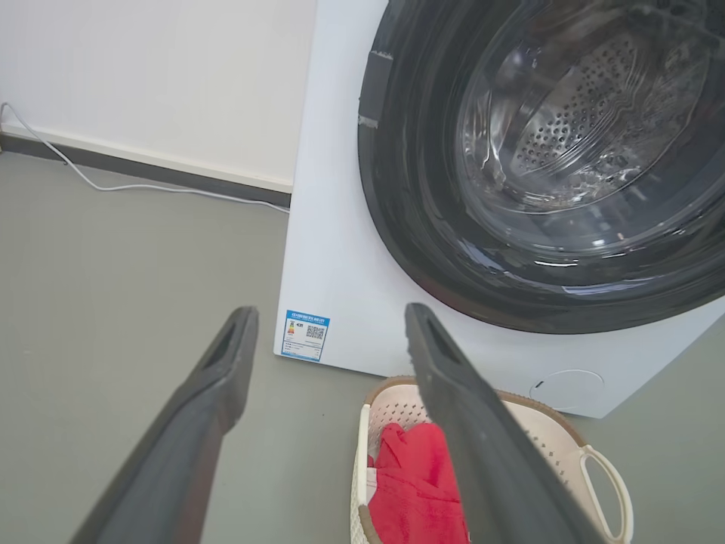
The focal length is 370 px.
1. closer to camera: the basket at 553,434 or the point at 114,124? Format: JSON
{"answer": "basket at 553,434"}
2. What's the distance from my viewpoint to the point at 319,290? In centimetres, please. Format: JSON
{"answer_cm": 55.0}
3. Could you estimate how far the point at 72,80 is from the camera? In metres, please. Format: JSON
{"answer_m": 1.008}
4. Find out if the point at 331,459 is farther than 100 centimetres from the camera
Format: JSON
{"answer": false}
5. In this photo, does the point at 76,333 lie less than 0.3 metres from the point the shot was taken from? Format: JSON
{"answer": false}
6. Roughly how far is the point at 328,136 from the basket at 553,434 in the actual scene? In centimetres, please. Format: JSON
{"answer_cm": 48.5}
